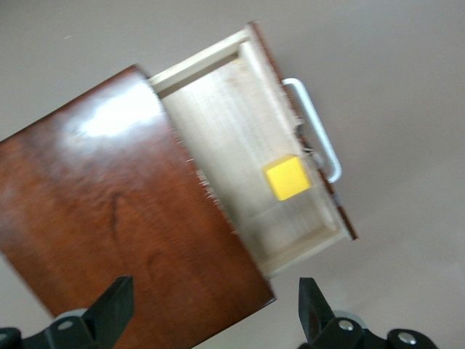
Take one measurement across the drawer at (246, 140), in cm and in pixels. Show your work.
Physical size: about 32.1 cm
Edges: (202, 50), (304, 258)
Apparent size = sqrt((304 - 202)^2 + (258 - 50)^2) = 232 px
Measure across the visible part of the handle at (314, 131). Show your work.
Physical size: about 16.4 cm
Edges: (290, 78), (337, 179)
Apparent size = sqrt((337 - 290)^2 + (179 - 78)^2) = 111 px
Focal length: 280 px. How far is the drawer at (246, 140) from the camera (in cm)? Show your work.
Depth = focal length * physical size / apparent size = 280 * 32.1 / 232 = 38.7 cm
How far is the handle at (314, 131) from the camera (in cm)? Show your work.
Depth = focal length * physical size / apparent size = 280 * 16.4 / 111 = 41.4 cm
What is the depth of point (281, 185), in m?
0.396
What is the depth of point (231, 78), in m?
0.411
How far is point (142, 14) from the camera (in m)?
0.496
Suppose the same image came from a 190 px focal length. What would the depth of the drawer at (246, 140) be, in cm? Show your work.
Depth = focal length * physical size / apparent size = 190 * 32.1 / 232 = 26.3 cm
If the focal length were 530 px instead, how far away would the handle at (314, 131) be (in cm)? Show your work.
Depth = focal length * physical size / apparent size = 530 * 16.4 / 111 = 78.3 cm
